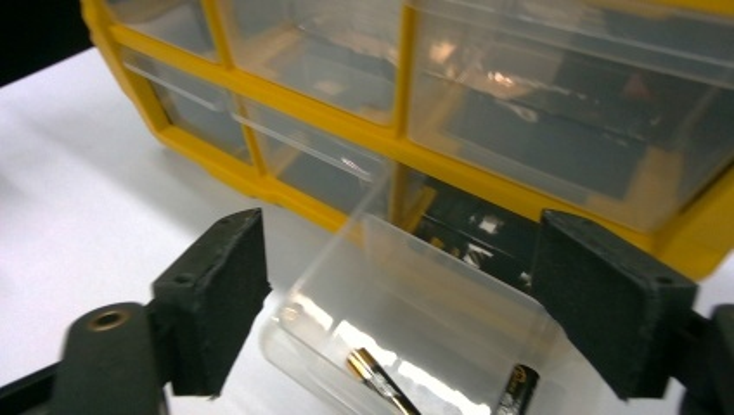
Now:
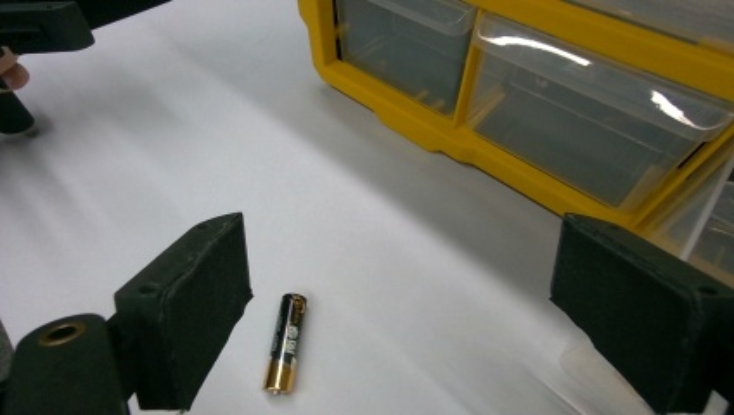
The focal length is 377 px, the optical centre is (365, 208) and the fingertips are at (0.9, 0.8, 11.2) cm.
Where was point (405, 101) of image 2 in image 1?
[224, 156]
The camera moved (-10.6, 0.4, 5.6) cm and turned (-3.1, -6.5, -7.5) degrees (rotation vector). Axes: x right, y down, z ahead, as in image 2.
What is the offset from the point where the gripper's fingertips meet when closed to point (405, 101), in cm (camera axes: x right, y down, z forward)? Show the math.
Same point in image 1: (224, 156)
Lens distortion: small
Corrected for the turn = (224, 156) rotated by (3.1, 6.5, 7.5) degrees = (279, 122)
Disparity in x = 279 - 405 = -126 px
Pixels from centre = 279 - 365 = -86 px
Depth = (focal length * move right - pixels from centre * move ahead) / disparity = (377 * (-10.6) - (-86) * 5.6) / (-126) = (-3996.2 - (-481.6)) / (-126) = -3514.6 / (-126) = 27.9 cm
Right of the camera = (x - centre x) * depth / focal length = (405 - 365) * 27.9 / 377 = 3.0 cm
Down from the camera = (y - centre y) * depth / focal length = (101 - 208) * 27.9 / 377 = -7.9 cm
Offset = (right, down, depth) - fingertips = (3.0, -7.9, 27.9) - (0.9, 0.8, 11.2) = (2.1, -8.7, 16.7) cm
Between the fingers? no
